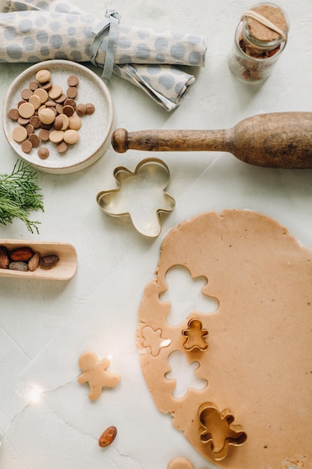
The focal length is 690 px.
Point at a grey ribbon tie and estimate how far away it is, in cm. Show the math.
Pixel: (111, 43)
Edges: (102, 77), (109, 10)
Span in the image = √((109 - 102)² + (77 - 10)²) = 67 px
Actual span ≈ 6.9 cm
Distance = focal length · actual span / span in the image = 690 · 6.9 / 67 = 71.1 cm
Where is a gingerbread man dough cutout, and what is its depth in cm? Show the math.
Pixel: (96, 374)
Edges: (84, 352), (102, 387)
Span in the image = √((102 - 84)² + (387 - 352)²) = 39 px
Actual span ≈ 4.1 cm
Distance = focal length · actual span / span in the image = 690 · 4.1 / 39 = 72.5 cm
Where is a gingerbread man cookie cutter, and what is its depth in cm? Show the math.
Pixel: (140, 195)
Edges: (125, 216), (163, 162)
Span in the image = √((163 - 125)² + (216 - 162)²) = 66 px
Actual span ≈ 6.9 cm
Distance = focal length · actual span / span in the image = 690 · 6.9 / 66 = 72.1 cm
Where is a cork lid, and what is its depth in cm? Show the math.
Pixel: (266, 22)
Edges: (245, 13), (286, 31)
Span in the image = √((286 - 245)² + (31 - 13)²) = 45 px
Actual span ≈ 4.3 cm
Distance = focal length · actual span / span in the image = 690 · 4.3 / 45 = 65.9 cm
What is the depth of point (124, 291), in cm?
72.2
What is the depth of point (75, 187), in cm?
73.3
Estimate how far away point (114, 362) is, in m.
0.72
